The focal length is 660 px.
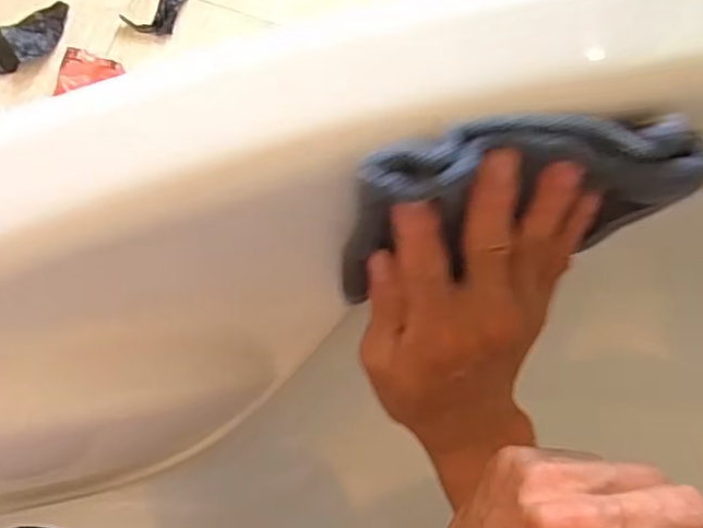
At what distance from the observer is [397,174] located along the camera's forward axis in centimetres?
23.2

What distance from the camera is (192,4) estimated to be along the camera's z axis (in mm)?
848

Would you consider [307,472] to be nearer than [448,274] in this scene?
No

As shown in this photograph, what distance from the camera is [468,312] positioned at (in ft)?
0.99

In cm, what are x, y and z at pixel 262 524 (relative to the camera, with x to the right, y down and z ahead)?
(-8.2, 23.5, 62.3)

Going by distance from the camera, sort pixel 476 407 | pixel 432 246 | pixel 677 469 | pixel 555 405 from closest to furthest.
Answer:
pixel 432 246
pixel 476 407
pixel 677 469
pixel 555 405

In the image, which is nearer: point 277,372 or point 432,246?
point 432,246

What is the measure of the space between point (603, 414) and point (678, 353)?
0.376 ft

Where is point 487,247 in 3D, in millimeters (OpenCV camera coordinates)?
(59, -8, 290)

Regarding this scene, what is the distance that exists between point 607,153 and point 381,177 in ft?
0.29

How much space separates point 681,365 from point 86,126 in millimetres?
755

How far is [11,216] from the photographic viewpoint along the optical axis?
0.24 metres

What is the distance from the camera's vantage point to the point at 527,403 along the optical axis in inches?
34.63

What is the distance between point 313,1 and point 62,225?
69.4 centimetres

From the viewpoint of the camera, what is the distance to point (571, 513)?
8.99 inches

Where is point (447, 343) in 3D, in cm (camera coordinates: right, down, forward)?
(4.3, 3.6, 30.8)

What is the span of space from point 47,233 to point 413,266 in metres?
0.15

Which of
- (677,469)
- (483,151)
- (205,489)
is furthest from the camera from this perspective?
(677,469)

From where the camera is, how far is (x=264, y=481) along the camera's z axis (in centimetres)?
61.8

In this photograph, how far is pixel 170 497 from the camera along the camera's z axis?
0.59 meters

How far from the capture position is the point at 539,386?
877mm

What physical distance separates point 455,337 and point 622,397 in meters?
0.60

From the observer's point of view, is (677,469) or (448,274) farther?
(677,469)
